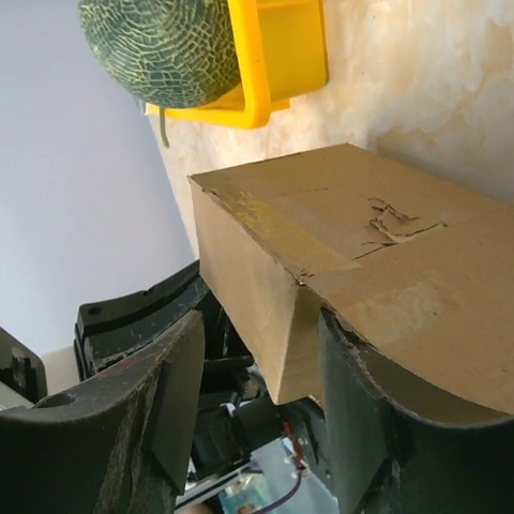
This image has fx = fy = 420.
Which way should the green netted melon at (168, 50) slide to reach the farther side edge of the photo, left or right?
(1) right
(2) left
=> 1
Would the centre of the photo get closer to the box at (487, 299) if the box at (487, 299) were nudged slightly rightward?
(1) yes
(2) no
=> 2
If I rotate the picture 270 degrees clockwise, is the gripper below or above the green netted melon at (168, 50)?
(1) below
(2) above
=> 2
